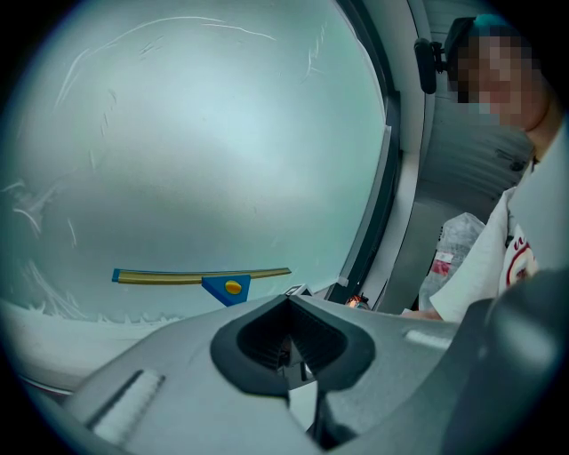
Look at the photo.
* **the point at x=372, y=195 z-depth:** 78.1 cm
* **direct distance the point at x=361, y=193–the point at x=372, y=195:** 21.7 cm
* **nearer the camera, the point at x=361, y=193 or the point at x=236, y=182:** the point at x=236, y=182
